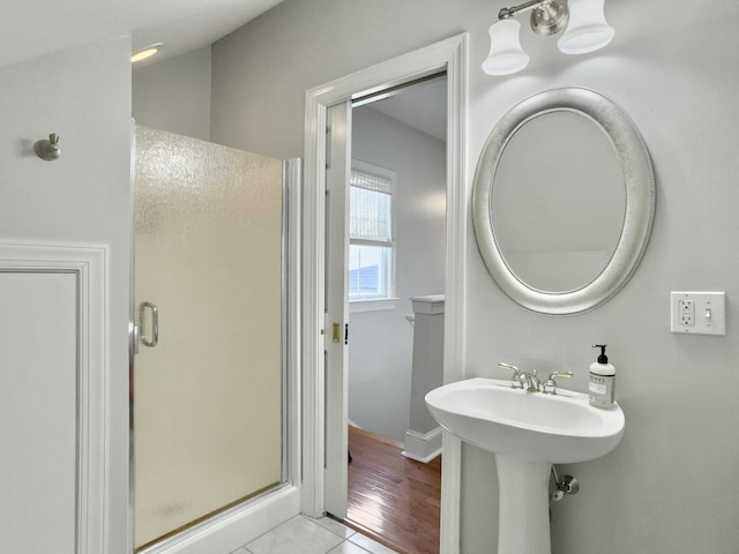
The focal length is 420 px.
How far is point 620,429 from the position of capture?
1.10 metres

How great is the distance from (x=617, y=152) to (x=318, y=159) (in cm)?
130

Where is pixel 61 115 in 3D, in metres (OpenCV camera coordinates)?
(-0.93, -0.49, 1.27)

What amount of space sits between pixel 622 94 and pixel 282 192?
4.81 ft

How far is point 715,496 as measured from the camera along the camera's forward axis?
117 cm

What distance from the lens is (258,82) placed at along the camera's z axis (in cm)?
237

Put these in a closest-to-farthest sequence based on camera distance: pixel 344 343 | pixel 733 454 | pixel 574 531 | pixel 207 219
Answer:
pixel 733 454 → pixel 574 531 → pixel 207 219 → pixel 344 343

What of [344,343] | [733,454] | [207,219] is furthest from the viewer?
[344,343]

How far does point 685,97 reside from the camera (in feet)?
3.93

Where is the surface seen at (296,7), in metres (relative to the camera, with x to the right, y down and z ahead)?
(-0.38, -1.40, 2.18)

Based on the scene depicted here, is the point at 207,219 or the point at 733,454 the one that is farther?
the point at 207,219

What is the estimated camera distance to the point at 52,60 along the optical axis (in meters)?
1.25

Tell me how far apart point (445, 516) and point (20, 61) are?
6.73 ft

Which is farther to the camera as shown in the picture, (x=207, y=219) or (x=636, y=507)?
(x=207, y=219)

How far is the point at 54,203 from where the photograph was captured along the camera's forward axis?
1260 millimetres

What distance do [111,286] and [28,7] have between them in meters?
0.80

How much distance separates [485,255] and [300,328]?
3.42ft

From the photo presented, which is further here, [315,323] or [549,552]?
[315,323]

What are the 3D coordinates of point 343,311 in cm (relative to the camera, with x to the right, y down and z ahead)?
(-13, 17, 209)

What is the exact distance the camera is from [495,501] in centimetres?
154

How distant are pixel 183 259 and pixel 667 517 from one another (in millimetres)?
1864

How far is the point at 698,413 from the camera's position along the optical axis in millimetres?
1185

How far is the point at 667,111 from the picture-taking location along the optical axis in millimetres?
1224
